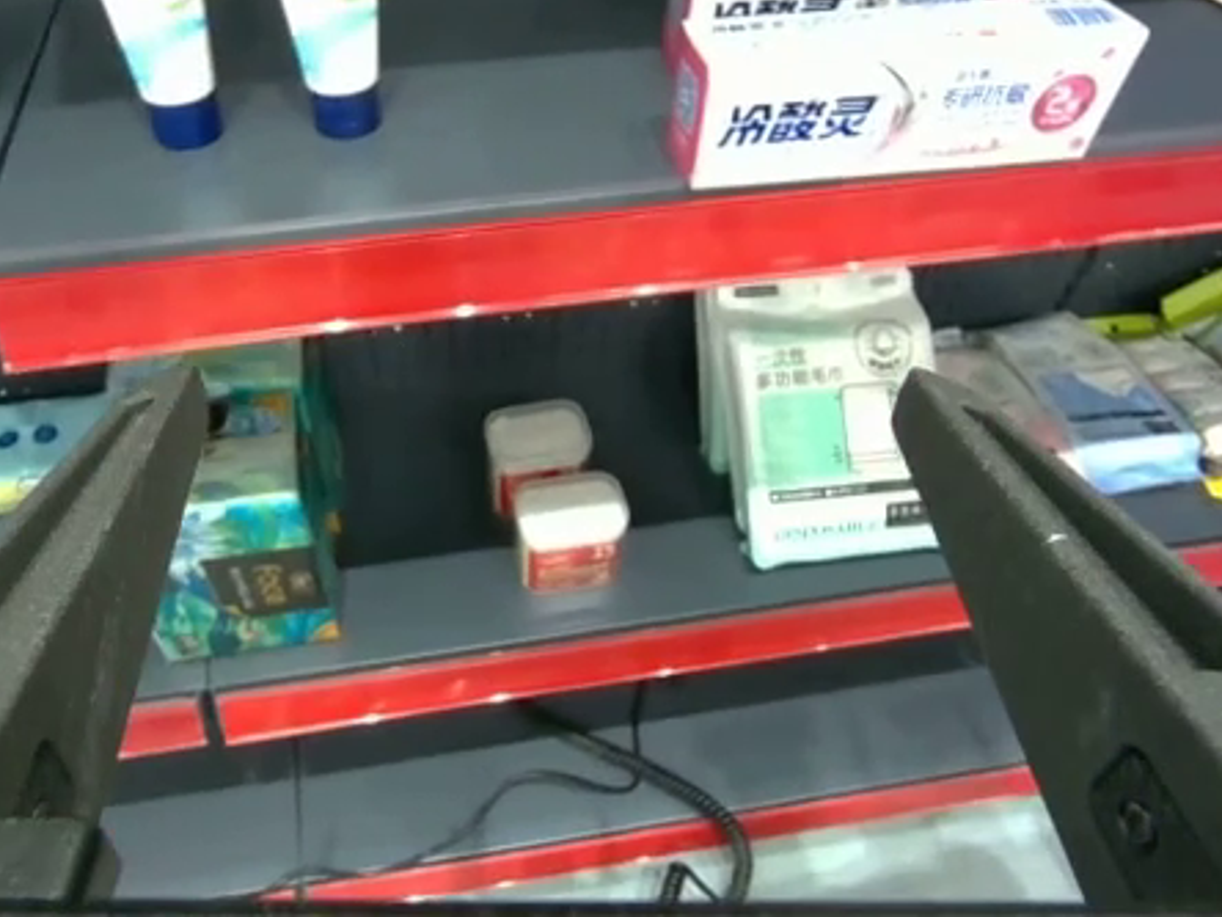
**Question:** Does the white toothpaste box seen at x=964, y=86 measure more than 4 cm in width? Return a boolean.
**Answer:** True

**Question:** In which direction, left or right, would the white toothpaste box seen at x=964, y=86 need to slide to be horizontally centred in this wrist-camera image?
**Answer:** Left

